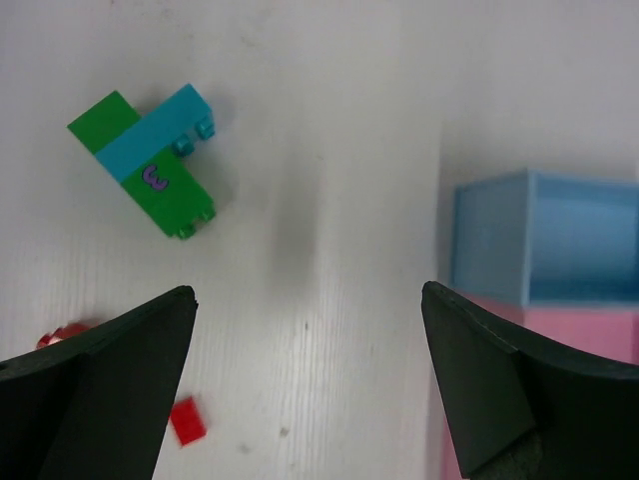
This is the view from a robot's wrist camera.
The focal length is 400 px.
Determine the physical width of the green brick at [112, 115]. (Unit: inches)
0.8 in.

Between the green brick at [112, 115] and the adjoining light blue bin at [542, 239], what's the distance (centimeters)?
29.4 cm.

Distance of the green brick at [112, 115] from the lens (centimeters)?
20.4 cm.

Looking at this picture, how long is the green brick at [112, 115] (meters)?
0.031 m.

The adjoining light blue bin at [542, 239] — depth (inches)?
11.5 in.

